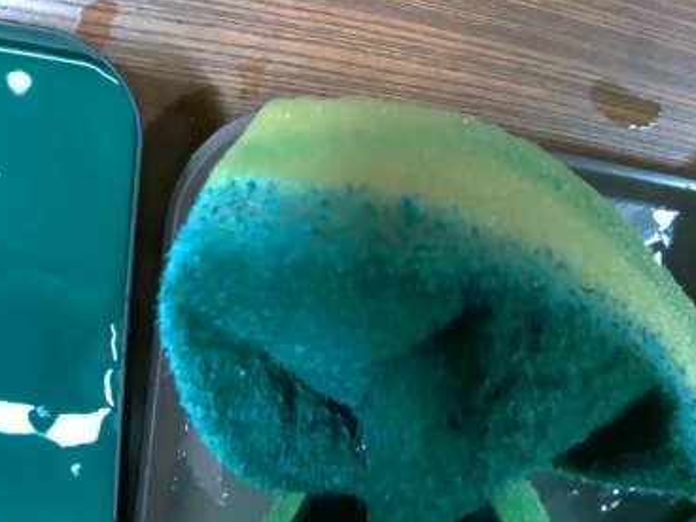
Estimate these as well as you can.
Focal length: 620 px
farther target (the point at column 4, row 104, the point at column 116, row 367): point at column 116, row 367
line length the point at column 314, row 452 to the point at column 286, row 19 (centimetres): 16.7
depth offset the point at column 286, row 19 relative to the point at column 256, row 260 (centimetres): 14.0
real distance the point at column 316, row 199 to the point at column 4, row 104 (centimetres): 17.9
depth reading for the point at column 38, row 339 (centimetres): 22.9
the point at column 116, row 367 to the point at column 38, row 339 dist (centimetres): 2.8
the point at column 316, row 199 z-depth (centimetres): 6.3
the point at column 314, row 452 distance to camera (centimetres): 7.7
